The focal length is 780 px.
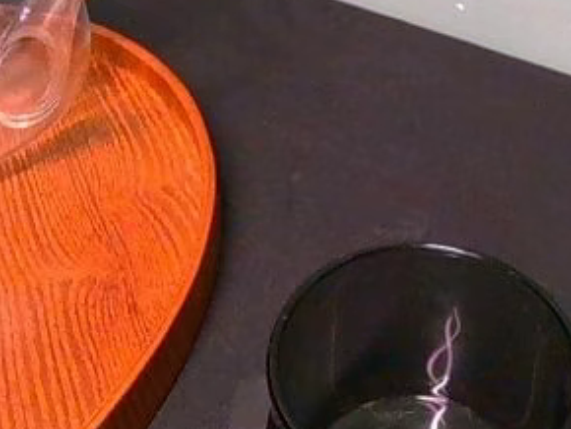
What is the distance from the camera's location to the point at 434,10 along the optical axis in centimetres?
39.4

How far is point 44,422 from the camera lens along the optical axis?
226 mm

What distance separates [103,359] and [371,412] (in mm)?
85

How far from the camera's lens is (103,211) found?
294 mm

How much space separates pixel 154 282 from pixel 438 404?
10.6 cm

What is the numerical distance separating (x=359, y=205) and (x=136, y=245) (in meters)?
0.081

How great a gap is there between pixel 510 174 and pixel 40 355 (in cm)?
18.0

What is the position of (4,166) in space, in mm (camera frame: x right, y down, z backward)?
(-108, -19, -318)

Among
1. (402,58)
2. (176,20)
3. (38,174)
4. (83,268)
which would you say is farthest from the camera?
(176,20)

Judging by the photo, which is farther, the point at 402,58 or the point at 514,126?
the point at 402,58

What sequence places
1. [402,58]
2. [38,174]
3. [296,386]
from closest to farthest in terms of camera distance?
[296,386], [38,174], [402,58]

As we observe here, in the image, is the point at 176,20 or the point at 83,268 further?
the point at 176,20

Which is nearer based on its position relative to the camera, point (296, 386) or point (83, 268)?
point (296, 386)

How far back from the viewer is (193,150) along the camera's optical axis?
0.317 meters

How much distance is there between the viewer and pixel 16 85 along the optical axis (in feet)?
0.921

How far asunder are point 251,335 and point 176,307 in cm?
2.5

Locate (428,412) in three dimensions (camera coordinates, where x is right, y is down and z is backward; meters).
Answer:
(0.038, 0.052, -0.203)

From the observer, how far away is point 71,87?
31.3cm

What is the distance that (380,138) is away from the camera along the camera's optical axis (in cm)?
32.5

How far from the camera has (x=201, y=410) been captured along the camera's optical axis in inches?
9.01

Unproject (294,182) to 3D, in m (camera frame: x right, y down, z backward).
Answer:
(0.004, -0.013, -0.306)

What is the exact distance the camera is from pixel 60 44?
274 mm

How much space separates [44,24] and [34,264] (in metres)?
0.080
